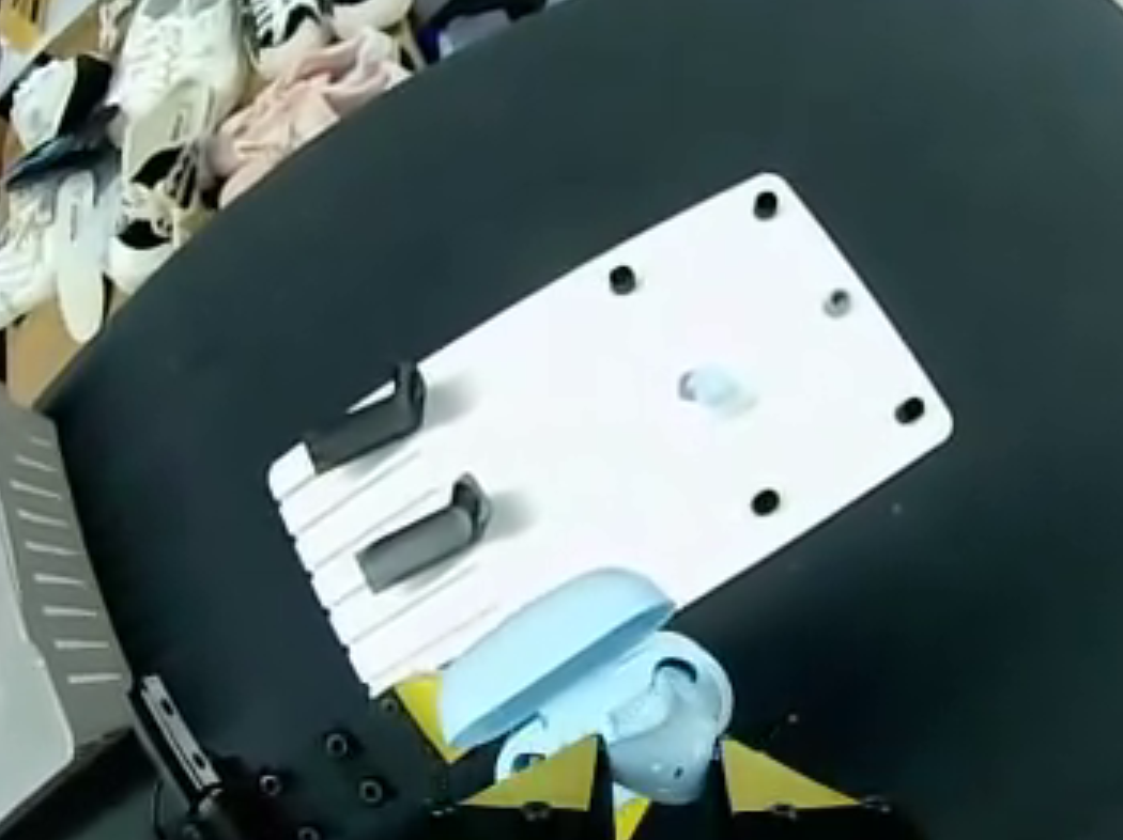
Question: Does the flat white perforated board measure less than 300 millimetres from side to side?
(A) No
(B) Yes
Answer: B

Question: camera to the flat white perforated board distance pls
(A) 582 millimetres
(B) 153 millimetres
(C) 298 millimetres
Answer: C

